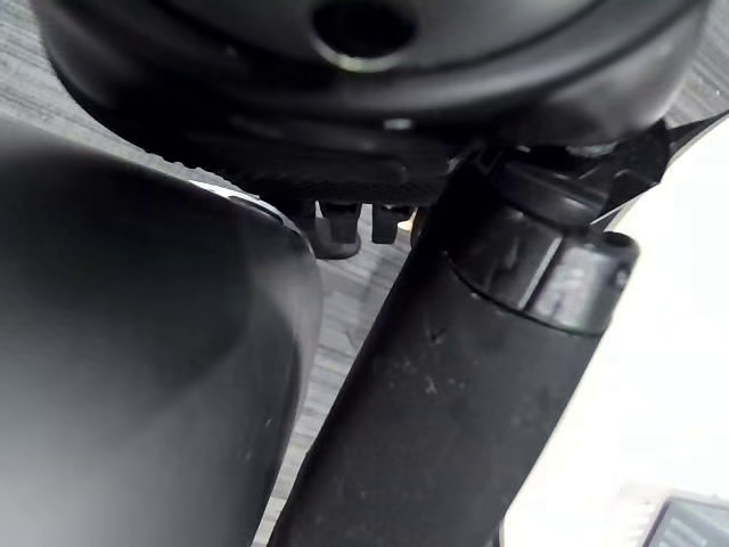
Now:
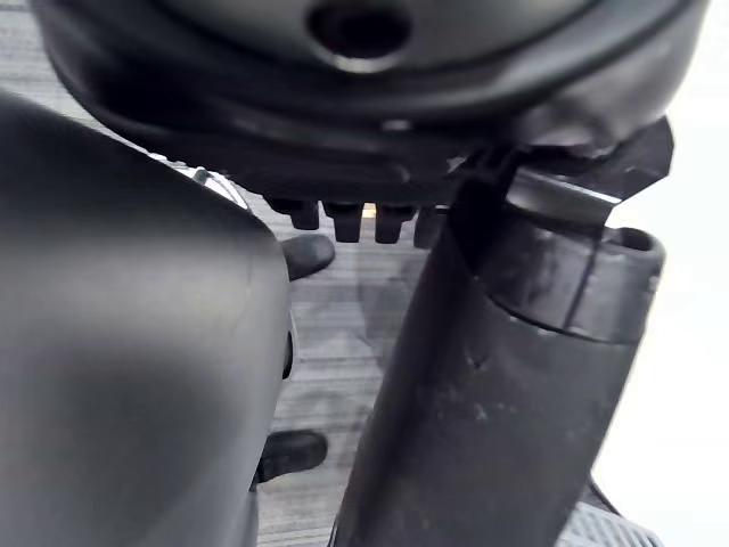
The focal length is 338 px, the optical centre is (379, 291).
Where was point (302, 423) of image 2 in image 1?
hidden
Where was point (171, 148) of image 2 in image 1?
on the gripper
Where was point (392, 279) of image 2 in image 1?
hidden
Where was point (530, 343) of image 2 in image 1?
moved
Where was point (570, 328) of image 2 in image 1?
moved
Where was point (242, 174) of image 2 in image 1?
on the gripper
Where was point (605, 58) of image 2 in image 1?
on the gripper
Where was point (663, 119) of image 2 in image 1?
on the gripper
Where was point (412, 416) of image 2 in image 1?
on the gripper
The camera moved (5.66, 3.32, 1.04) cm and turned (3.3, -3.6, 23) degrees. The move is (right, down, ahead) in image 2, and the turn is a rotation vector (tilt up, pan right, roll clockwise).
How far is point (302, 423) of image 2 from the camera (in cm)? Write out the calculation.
In image 1: hidden, so can't triangulate
Depth: about 63.3 cm
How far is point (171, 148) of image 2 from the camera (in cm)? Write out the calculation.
In image 1: it moves with the camera, so can't triangulate
Depth: about 5.7 cm
